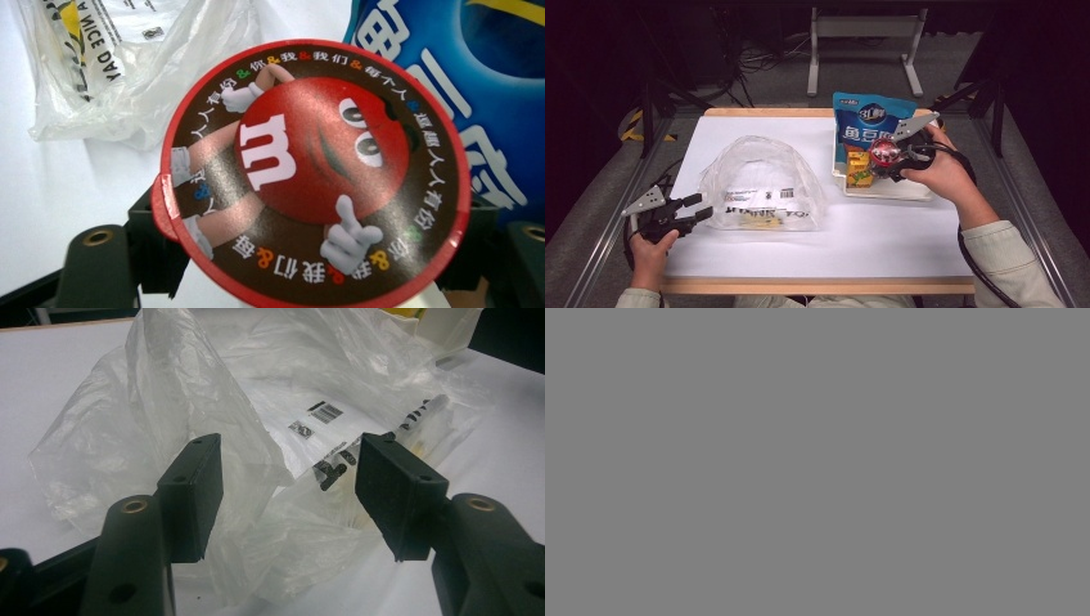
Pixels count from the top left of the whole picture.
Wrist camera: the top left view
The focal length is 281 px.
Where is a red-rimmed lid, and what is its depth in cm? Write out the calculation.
Location: (314, 170)
Edge pixels: (161, 173), (467, 173)
Apparent span = 467 − 161 = 306 px
Physical span ≈ 5.8 cm
Distance from the camera = focal length × physical span / apparent span = 281 × 5.8 / 306 = 5.3 cm
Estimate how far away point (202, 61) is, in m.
0.245
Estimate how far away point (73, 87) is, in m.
0.226
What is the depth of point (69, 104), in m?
0.225
